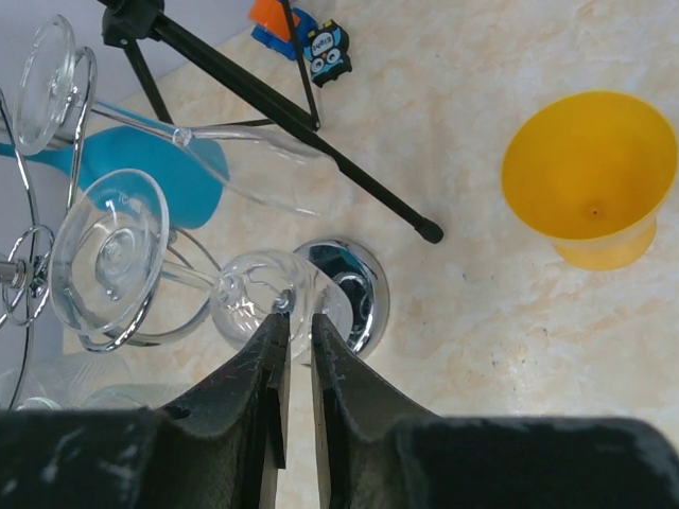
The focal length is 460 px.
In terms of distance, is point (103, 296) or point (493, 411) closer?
point (103, 296)

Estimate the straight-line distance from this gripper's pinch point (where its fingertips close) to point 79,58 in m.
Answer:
0.173

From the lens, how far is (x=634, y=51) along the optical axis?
15.67 inches

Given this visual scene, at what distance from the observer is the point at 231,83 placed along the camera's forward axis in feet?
1.178

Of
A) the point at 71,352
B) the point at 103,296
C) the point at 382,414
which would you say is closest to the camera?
the point at 382,414

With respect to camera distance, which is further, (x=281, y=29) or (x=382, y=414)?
(x=281, y=29)

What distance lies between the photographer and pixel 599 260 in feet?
1.264

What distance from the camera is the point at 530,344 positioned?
0.405m

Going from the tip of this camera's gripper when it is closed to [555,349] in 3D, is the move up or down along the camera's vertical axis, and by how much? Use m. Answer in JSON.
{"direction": "down", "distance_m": 0.058}

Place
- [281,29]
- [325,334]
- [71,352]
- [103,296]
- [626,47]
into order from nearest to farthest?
[325,334] → [103,296] → [626,47] → [281,29] → [71,352]

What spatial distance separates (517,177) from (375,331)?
234 mm

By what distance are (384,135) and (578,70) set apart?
190 millimetres

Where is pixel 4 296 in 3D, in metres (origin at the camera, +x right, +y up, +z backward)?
(-0.191, -0.024, -0.248)

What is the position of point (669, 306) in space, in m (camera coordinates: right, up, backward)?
(0.249, -0.040, -0.360)

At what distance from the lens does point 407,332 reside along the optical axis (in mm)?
464

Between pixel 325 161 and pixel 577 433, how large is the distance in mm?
376

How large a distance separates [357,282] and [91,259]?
0.314 meters

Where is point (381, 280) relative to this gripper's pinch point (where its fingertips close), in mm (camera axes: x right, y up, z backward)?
(56, -5, -331)

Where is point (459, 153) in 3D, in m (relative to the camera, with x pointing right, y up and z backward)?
(0.118, 0.100, -0.463)

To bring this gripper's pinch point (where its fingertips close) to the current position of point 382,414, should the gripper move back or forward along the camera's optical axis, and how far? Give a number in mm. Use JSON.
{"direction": "back", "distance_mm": 75}

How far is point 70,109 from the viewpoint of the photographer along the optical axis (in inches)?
8.46

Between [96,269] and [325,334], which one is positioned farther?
[96,269]

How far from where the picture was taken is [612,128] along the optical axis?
0.278m

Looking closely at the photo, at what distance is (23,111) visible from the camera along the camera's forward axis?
0.230 m

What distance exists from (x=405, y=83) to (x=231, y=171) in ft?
0.857

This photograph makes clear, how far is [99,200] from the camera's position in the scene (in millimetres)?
198

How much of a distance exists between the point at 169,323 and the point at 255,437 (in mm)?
629
